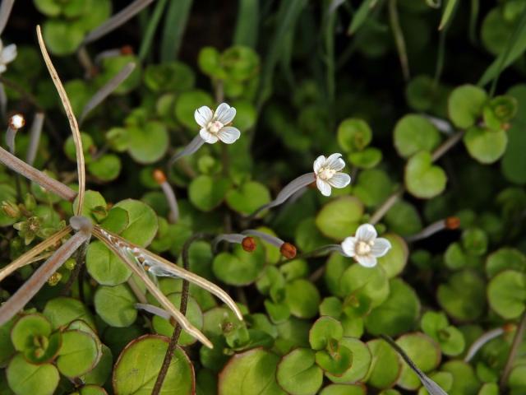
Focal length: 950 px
The thin brown twig at x=513, y=351 is approximately 0.1 cm in width.
In this image, the depth of the white flower at x=366, y=246 is roughly 13.1 cm.
At its longest, the long slender seed capsule at x=69, y=118 measures roughly 2.6 cm.
The camera is separated from the green round leaf at x=394, y=311 by 14.4 cm.
The range from the camera to the long slender seed capsule at x=69, y=118 is 12.8 cm.
